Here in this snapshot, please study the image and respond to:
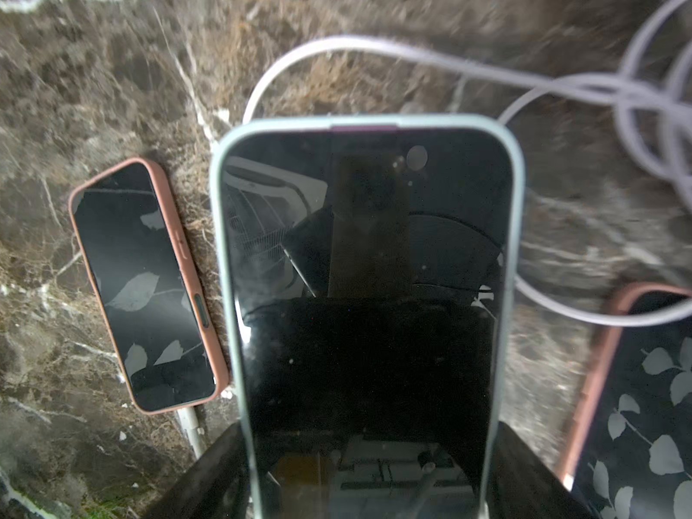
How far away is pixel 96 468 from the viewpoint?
0.248m

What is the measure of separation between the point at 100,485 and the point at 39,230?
19.8 centimetres

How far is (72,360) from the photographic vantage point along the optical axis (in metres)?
0.245

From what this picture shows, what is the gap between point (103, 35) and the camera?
0.210 metres

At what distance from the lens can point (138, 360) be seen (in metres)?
0.210

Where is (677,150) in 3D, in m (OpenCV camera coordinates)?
(0.146, -0.044, 0.119)

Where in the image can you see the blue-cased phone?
[366, 270]

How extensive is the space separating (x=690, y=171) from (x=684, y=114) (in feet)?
0.074

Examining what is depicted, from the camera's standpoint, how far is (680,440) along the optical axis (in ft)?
0.397

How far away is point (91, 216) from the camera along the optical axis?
0.692 ft

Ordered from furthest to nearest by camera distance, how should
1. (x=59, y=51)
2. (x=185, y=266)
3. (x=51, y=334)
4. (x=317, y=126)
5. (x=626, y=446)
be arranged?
(x=51, y=334), (x=59, y=51), (x=185, y=266), (x=626, y=446), (x=317, y=126)

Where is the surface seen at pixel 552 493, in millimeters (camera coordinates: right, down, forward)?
(45, 47, 59)

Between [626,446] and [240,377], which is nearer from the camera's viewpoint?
[240,377]

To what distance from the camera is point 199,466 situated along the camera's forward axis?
0.074 metres

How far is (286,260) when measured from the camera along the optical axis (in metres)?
0.067

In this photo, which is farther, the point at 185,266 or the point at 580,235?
the point at 185,266

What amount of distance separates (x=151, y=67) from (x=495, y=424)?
260 millimetres

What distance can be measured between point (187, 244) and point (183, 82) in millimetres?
95
